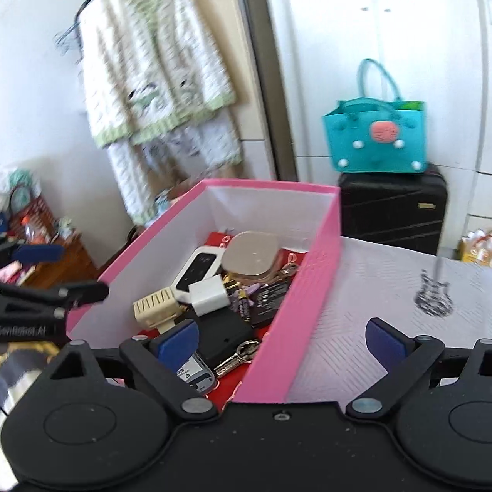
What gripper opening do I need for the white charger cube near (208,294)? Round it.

approximately 4 cm

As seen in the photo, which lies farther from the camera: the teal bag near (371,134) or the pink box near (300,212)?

the teal bag

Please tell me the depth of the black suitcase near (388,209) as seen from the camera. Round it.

approximately 83 cm

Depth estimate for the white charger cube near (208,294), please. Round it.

approximately 30 cm

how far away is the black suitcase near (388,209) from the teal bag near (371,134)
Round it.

approximately 24 cm

